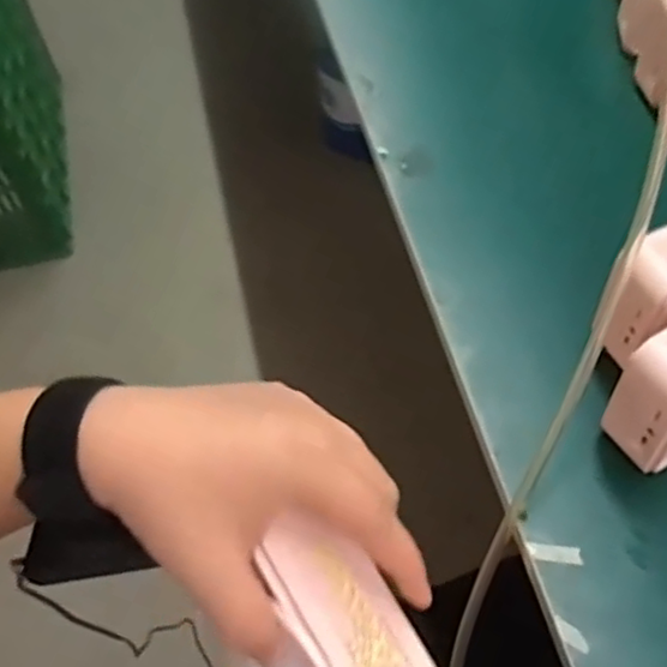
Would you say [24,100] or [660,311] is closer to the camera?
[660,311]

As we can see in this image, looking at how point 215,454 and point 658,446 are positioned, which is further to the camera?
point 658,446

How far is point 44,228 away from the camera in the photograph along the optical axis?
5.075 feet

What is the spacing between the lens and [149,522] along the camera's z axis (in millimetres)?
306

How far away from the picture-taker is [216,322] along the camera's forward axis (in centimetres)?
141.4

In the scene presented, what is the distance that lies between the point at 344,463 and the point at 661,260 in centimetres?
24.5

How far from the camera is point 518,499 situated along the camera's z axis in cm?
44.7

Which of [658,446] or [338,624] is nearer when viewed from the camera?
[338,624]

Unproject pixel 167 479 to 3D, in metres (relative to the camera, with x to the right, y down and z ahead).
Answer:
(-0.064, 0.059, 0.304)

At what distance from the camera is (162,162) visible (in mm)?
2146

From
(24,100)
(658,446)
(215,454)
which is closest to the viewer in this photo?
(215,454)

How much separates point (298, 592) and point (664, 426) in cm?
22.8

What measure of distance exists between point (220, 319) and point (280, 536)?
43.76 inches

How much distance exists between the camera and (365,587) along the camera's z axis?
0.326 m

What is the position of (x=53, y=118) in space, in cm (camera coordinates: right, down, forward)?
(-58.6, -45.2, 169.5)

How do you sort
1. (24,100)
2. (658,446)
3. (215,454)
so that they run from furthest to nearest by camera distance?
(24,100), (658,446), (215,454)

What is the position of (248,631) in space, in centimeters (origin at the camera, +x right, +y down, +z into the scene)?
(-3.3, 12.3, 30.7)

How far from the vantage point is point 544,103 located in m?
1.045

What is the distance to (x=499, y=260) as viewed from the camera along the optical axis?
44.36 inches

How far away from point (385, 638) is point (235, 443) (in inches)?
4.30

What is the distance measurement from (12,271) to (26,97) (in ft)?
1.123

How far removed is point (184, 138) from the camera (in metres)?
2.126

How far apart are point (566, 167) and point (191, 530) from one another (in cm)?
88.8
